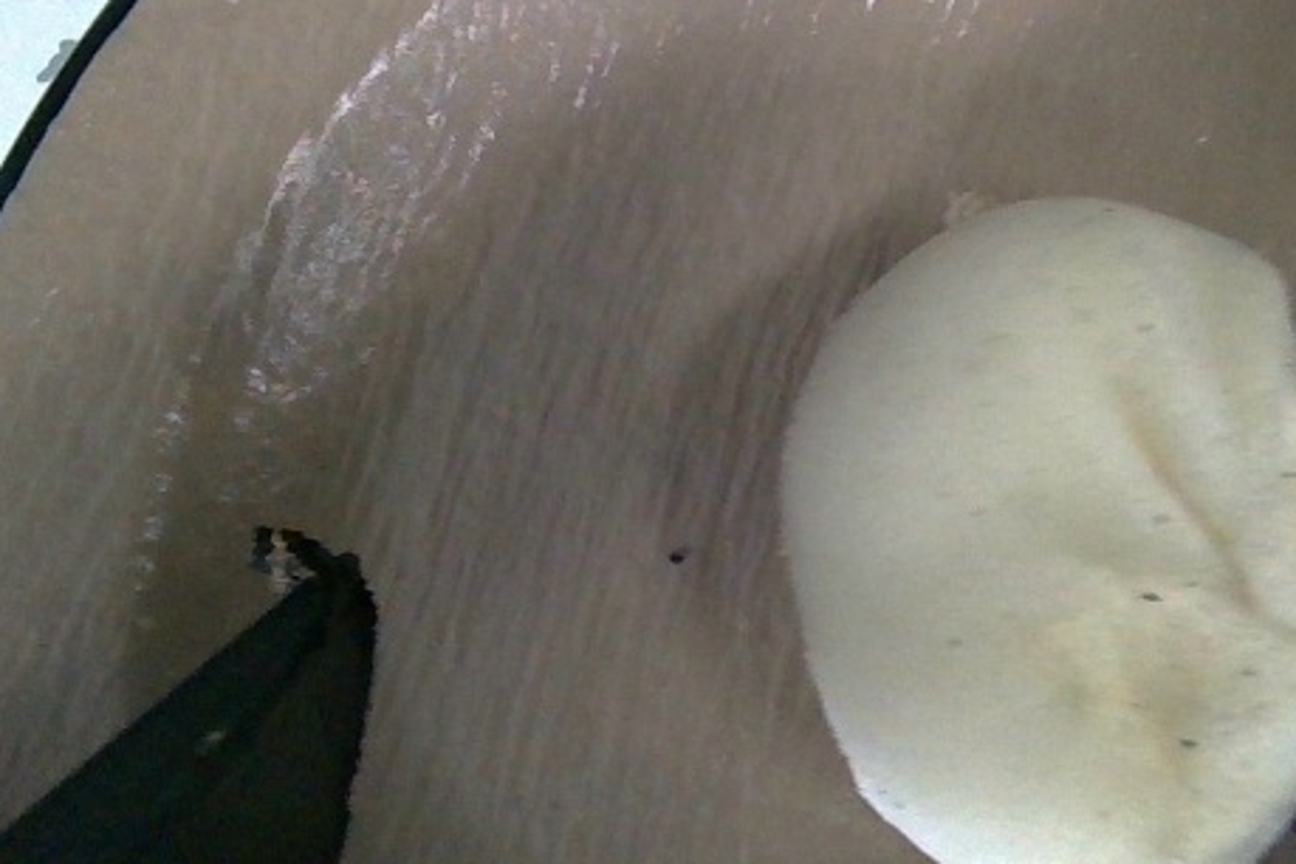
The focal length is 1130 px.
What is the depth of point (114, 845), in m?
0.065
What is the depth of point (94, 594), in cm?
13.3
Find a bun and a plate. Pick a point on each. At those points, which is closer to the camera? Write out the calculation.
Bun: pixel (1091, 549), depth ≈ 7.7 cm
Plate: pixel (492, 224), depth ≈ 14.8 cm
Depths: 7.7 < 14.8
Answer: bun
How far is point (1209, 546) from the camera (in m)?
0.075
